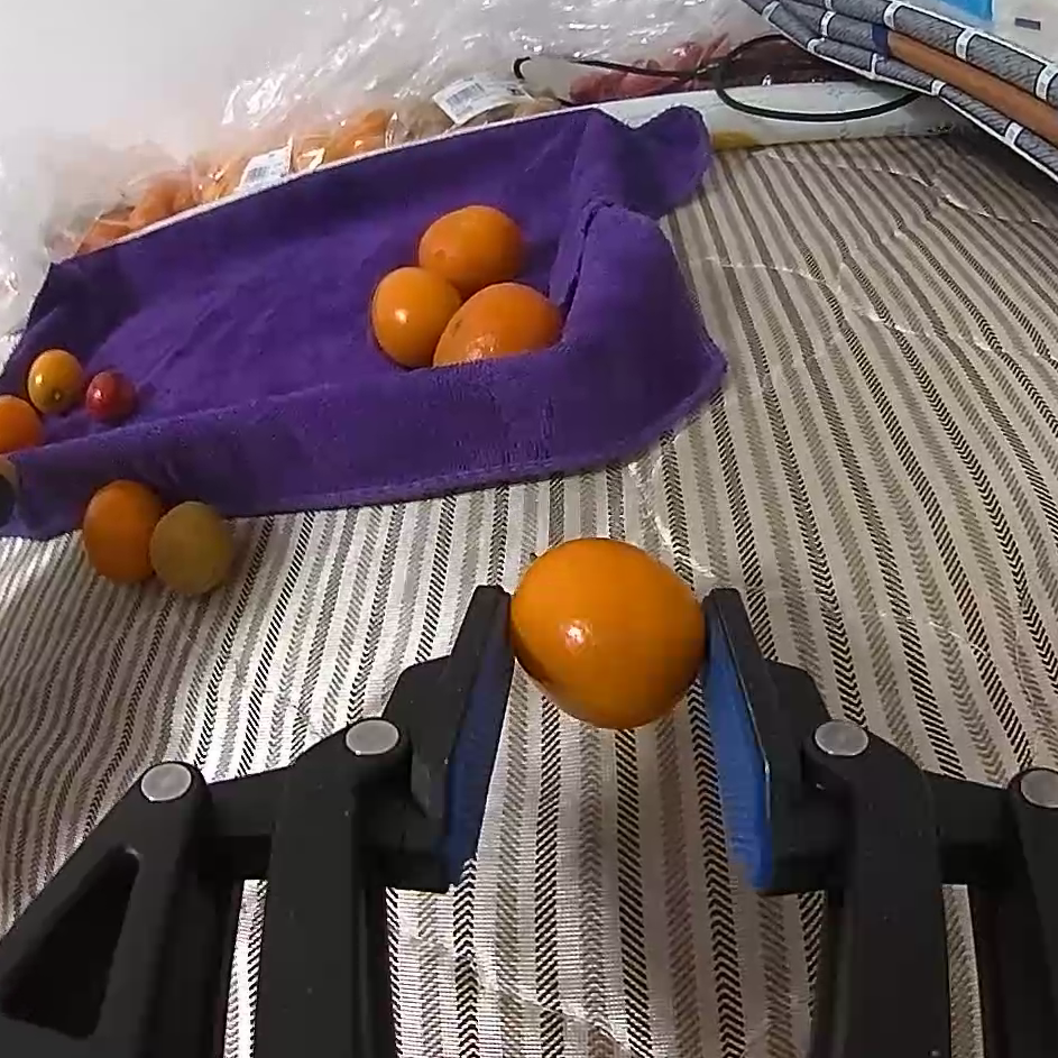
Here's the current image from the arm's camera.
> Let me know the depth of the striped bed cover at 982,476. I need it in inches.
6.3
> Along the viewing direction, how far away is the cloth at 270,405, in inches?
7.1
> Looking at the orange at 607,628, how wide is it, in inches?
1.3
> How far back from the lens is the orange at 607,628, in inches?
4.0
